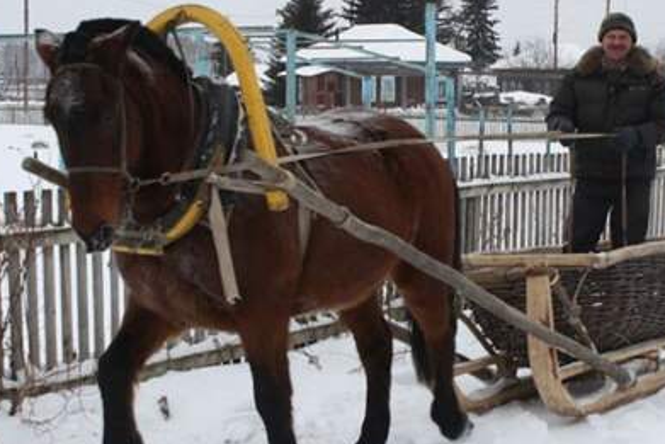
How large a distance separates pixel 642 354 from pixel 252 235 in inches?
110

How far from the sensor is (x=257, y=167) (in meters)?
3.64

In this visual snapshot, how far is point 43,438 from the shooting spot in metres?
4.92

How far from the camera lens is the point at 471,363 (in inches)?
218

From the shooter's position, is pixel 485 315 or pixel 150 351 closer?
pixel 150 351

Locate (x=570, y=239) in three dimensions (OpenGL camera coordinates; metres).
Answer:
(1.44, -0.10, -6.17)

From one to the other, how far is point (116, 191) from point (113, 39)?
482 mm

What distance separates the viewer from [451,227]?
16.9 feet

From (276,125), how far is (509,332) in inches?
74.8

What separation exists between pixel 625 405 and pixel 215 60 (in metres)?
8.33

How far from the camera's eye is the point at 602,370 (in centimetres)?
499

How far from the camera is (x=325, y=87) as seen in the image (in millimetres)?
42716

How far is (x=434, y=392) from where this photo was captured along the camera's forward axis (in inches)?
194

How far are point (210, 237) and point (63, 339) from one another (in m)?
2.30

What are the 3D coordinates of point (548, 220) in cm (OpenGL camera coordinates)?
(195, 2, -917)

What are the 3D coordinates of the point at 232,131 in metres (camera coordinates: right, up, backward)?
(-0.37, 0.33, -3.82)

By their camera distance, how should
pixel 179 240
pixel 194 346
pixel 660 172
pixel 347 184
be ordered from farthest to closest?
pixel 660 172, pixel 194 346, pixel 347 184, pixel 179 240

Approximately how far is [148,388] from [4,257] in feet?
3.72

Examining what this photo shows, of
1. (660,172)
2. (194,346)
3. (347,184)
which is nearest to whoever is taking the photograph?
(347,184)

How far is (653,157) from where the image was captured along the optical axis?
6.03m

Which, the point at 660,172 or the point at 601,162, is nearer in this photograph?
the point at 601,162

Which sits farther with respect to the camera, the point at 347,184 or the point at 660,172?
the point at 660,172

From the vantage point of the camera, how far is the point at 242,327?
379 cm
